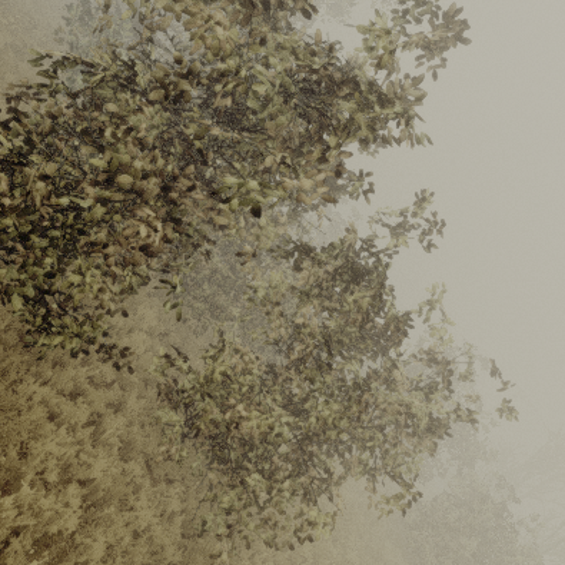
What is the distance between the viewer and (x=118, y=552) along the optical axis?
19.9 ft

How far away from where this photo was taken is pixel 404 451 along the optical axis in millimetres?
7424

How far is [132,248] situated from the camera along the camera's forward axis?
5064 millimetres

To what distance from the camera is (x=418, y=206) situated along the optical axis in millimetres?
6722

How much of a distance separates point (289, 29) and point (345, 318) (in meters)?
4.20

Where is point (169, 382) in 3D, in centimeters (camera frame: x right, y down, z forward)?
(-182, 156, 734)

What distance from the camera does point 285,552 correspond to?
1051 cm

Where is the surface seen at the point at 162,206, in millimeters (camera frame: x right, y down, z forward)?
(-1485, -945, 5450)

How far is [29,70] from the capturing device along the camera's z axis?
562 inches

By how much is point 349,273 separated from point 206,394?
8.65 ft

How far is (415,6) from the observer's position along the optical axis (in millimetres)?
5767

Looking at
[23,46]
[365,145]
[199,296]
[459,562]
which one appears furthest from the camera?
[459,562]

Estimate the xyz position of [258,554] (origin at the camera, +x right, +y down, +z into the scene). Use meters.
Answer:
(-0.52, 5.18, 9.33)

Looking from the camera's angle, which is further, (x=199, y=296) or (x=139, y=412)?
(x=199, y=296)

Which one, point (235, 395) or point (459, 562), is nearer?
point (235, 395)

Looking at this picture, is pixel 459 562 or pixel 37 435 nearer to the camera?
pixel 37 435

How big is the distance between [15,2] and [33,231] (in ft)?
62.3

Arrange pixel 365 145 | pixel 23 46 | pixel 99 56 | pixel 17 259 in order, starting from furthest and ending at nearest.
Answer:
pixel 23 46 → pixel 99 56 → pixel 17 259 → pixel 365 145

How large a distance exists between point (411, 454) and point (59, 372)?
19.5 ft

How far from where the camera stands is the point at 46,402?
270 inches

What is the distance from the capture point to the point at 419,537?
1858 centimetres

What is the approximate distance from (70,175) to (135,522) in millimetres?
4748

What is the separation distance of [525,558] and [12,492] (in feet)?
59.3
